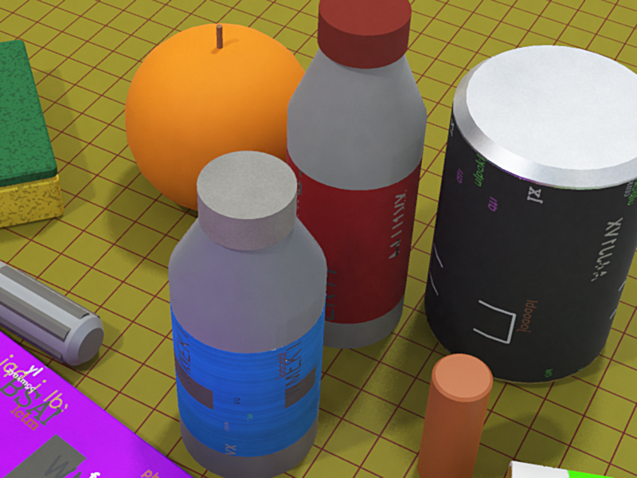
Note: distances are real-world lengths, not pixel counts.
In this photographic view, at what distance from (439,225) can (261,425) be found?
0.100 meters

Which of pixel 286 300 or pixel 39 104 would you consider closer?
pixel 286 300

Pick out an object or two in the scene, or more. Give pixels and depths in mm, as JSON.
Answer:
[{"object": "cylinder", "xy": [454, 417], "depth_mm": 399}, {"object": "can", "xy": [535, 212], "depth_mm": 399}]

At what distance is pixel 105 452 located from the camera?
0.408m

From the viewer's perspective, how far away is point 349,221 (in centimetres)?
42.6

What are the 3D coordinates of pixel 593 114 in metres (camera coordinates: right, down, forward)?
(0.092, -0.042, 0.409)

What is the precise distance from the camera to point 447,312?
459 mm

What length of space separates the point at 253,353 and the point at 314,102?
0.087 metres

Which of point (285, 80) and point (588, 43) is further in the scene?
point (588, 43)

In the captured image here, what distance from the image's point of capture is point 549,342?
44.4 cm

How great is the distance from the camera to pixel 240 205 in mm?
357

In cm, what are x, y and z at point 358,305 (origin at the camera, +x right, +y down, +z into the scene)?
(1.5, 2.5, 45.8)

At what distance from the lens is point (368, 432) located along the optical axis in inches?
17.64

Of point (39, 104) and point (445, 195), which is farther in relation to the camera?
point (39, 104)

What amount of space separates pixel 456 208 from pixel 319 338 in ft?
0.226

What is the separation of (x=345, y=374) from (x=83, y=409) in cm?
10.3

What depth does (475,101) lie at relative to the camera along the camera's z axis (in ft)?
1.349

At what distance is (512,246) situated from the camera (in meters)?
0.413
